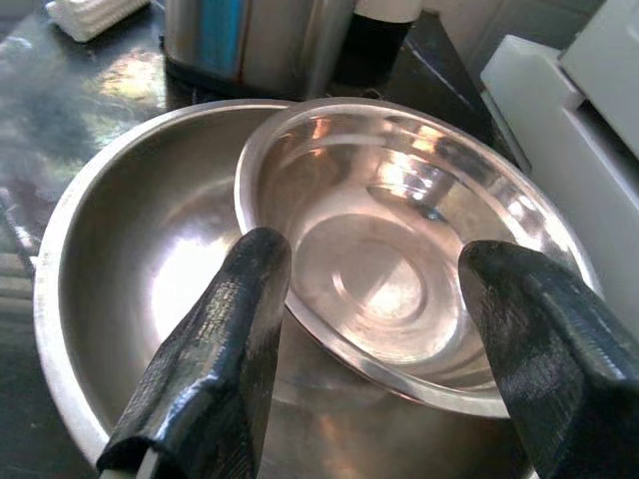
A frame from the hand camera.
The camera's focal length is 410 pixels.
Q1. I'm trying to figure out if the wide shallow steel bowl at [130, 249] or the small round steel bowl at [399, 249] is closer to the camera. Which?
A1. The wide shallow steel bowl

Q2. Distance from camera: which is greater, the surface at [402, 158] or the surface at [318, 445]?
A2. The surface at [402, 158]

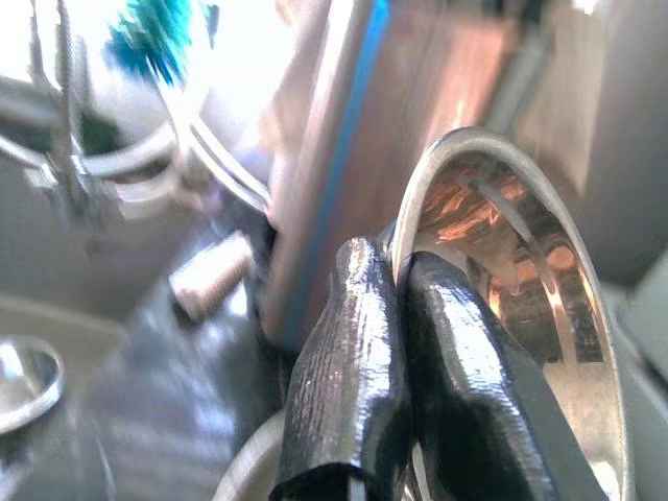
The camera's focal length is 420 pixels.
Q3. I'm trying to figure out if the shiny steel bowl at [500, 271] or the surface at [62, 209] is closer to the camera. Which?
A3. The shiny steel bowl at [500, 271]

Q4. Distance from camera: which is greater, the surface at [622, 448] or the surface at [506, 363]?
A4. The surface at [622, 448]

